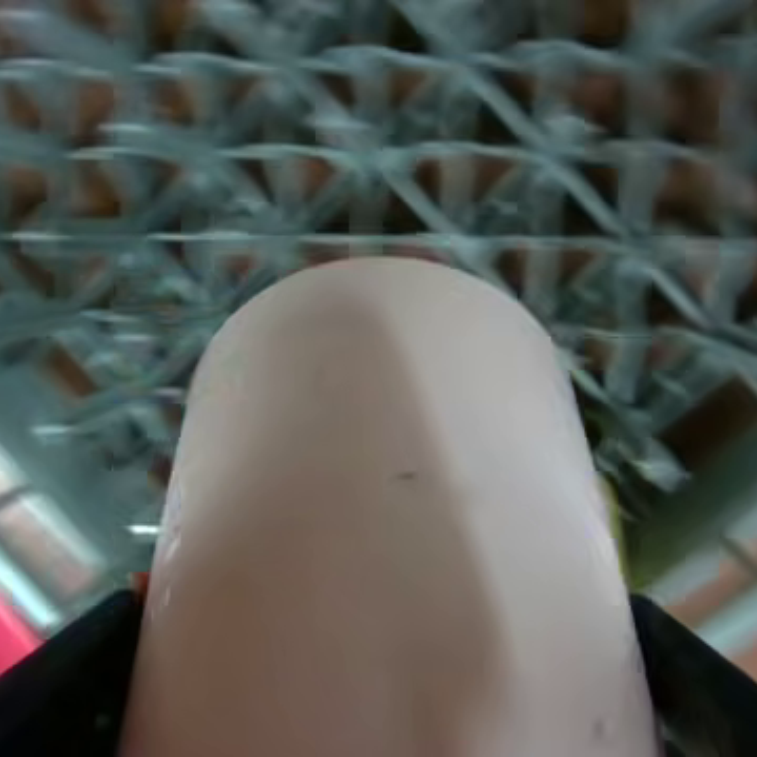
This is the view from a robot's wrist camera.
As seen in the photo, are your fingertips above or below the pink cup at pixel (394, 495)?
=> below
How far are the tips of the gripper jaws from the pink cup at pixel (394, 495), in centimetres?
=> approximately 2.8 cm
